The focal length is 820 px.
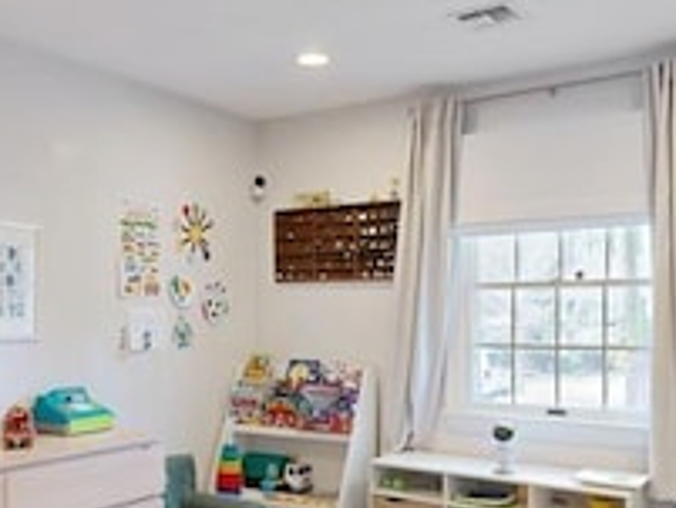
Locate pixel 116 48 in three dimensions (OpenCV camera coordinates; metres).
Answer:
(-1.00, -0.89, 3.58)

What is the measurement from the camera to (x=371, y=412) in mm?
4330

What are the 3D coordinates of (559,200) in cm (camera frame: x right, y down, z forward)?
(102, -24, 401)

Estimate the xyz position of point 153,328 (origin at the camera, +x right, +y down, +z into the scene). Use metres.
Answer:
(-0.98, 0.39, 4.12)

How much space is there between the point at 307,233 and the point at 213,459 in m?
1.38

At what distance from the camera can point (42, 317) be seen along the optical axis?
355 cm

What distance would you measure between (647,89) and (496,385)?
1.57 meters

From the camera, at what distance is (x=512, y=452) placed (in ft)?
13.2

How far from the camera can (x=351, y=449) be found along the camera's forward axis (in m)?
4.16

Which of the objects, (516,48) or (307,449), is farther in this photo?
(307,449)

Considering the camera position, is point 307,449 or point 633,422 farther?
point 307,449

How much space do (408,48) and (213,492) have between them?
2.45 meters

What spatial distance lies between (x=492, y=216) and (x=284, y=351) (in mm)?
1436

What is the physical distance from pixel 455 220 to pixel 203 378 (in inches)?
63.2

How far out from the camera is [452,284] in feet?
14.0

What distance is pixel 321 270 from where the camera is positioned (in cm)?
461

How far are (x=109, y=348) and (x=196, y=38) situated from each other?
4.99ft

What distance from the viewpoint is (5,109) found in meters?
3.44

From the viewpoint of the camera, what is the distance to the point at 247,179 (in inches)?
190

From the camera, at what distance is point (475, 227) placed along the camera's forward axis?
4.23 metres

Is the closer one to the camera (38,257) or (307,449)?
(38,257)
